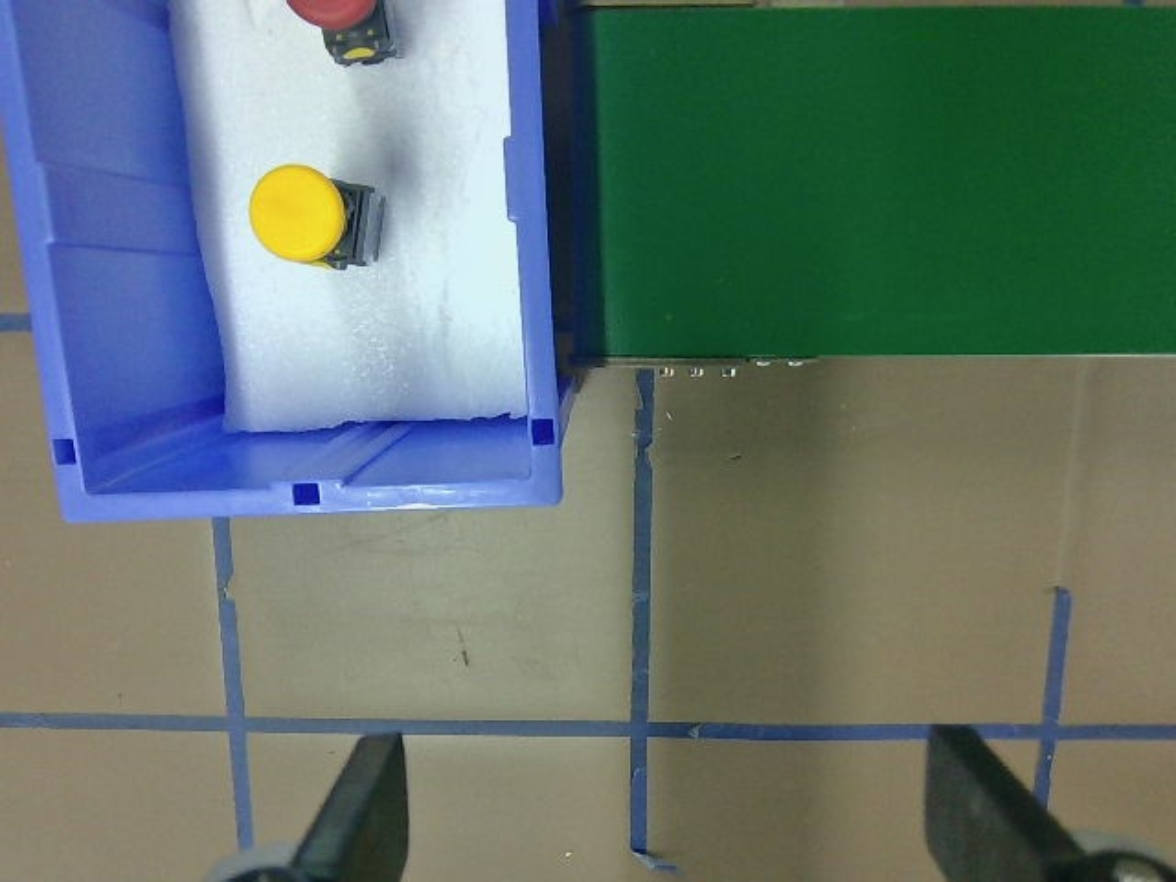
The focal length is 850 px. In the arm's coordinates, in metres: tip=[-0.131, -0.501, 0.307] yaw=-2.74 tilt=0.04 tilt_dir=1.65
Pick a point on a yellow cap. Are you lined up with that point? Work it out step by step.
Yellow cap: pixel (296, 206)
Going straight down, the gripper lands at: (626, 462)
Offset right in the image ~ -0.134 m
Offset up in the image ~ 0.127 m
Image right, in the arm's axes = (cos(yaw), sin(yaw)) = (cos(-2.74), sin(-2.74)) = (-0.920, -0.391)
Image up, in the arm's axes = (-sin(yaw), cos(yaw)) = (0.391, -0.920)
Move = offset right * image right + offset up * image up = -0.134 * (-0.920, -0.391) + 0.127 * (0.391, -0.920) = (0.173, -0.064) m
Goal = tip + move = (-0.131, -0.501) + (0.173, -0.064) = (0.042, -0.565) m
Distance to move = sqrt(0.173**2 + (-0.064)**2) = 0.184 m
Lined up (within 0.02 m)? 0.184 >= 0.02, so no
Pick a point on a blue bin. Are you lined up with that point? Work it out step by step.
Blue bin: pixel (124, 326)
Going straight down, the gripper lands at: (626, 462)
Offset right in the image ~ -0.218 m
Offset up in the image ~ 0.082 m
Image right, in the arm's axes = (cos(yaw), sin(yaw)) = (cos(-2.74), sin(-2.74)) = (-0.920, -0.391)
Image up, in the arm's axes = (-sin(yaw), cos(yaw)) = (0.391, -0.920)
Move = offset right * image right + offset up * image up = -0.218 * (-0.920, -0.391) + 0.082 * (0.391, -0.920) = (0.233, 0.010) m
Goal = tip + move = (-0.131, -0.501) + (0.233, 0.010) = (0.102, -0.491) m
Distance to move = sqrt(0.233**2 + 0.010**2) = 0.233 m
Lined up (within 0.02 m)? 0.233 >= 0.02, so no
